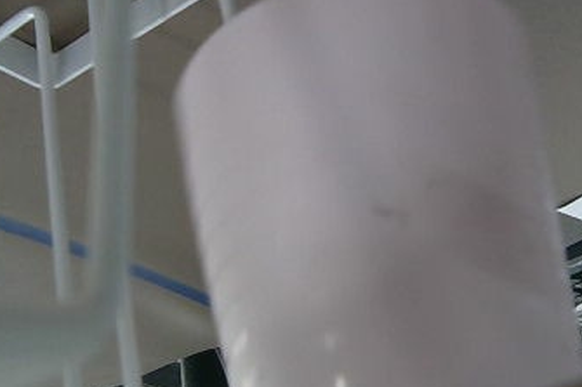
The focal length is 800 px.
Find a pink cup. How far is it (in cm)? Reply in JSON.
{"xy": [369, 223], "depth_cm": 11.5}
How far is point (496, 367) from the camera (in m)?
0.110
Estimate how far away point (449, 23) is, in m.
0.129
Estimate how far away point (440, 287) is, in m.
0.112
